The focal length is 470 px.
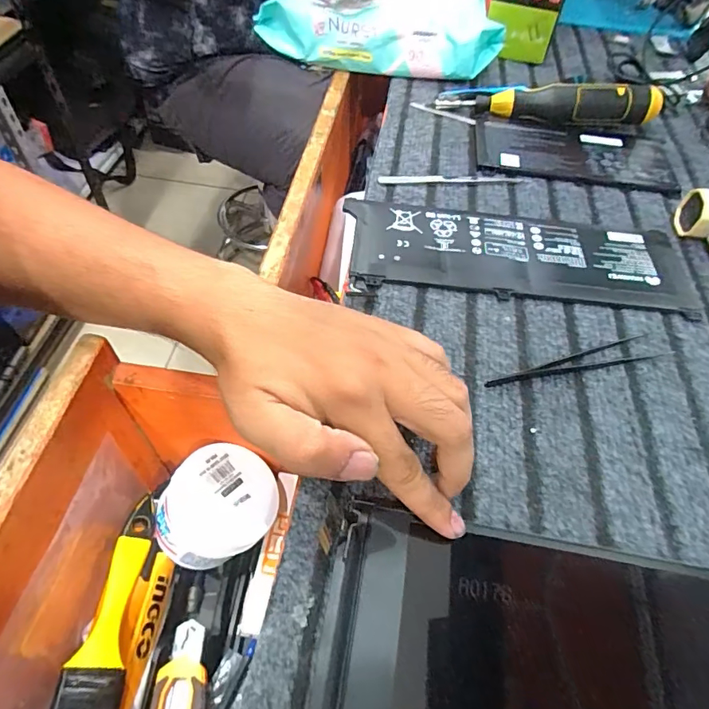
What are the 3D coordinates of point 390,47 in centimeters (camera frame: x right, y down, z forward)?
(4.0, -33.9, 52.2)

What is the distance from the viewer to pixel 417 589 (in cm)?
104.4

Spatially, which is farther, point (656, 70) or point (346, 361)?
point (656, 70)

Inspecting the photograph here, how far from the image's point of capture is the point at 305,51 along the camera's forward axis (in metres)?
0.535

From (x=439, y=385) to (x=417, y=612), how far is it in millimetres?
969

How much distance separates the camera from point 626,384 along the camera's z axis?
30.9cm

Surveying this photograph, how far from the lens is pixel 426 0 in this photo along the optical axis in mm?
527

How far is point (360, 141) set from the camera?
0.679 m

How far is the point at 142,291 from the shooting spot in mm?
252

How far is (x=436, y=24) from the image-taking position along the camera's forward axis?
0.513 metres

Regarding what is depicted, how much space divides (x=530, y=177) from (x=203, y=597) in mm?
467

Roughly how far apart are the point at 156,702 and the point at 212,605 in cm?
8.7

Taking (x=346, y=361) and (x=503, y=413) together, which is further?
(x=503, y=413)

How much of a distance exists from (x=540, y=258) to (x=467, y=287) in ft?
0.227

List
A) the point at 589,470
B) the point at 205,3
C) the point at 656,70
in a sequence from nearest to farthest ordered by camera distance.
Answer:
the point at 589,470 → the point at 656,70 → the point at 205,3

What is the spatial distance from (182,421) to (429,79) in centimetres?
46.1

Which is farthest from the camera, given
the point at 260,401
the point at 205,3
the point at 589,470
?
the point at 205,3

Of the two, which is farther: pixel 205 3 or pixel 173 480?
pixel 205 3

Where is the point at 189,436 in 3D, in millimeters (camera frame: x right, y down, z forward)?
(-132, 66, 377)

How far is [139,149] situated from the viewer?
1762mm

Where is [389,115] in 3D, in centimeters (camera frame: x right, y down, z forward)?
(3.6, -24.8, 49.2)

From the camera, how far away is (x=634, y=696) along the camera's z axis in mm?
760

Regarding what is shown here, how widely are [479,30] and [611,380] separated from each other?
1.376 ft
